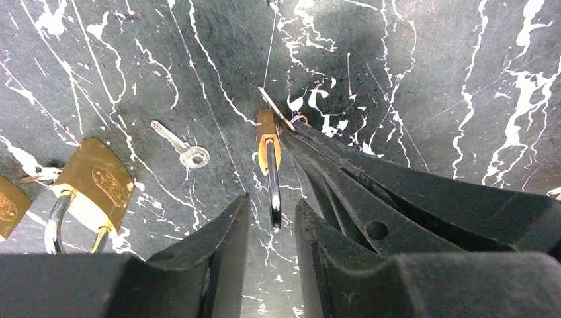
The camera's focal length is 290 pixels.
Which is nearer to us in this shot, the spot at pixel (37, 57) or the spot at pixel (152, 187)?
The spot at pixel (37, 57).
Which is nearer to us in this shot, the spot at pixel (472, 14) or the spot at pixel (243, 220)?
The spot at pixel (243, 220).
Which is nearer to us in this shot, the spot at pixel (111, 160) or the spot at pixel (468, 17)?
The spot at pixel (468, 17).
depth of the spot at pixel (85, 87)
0.151 m.
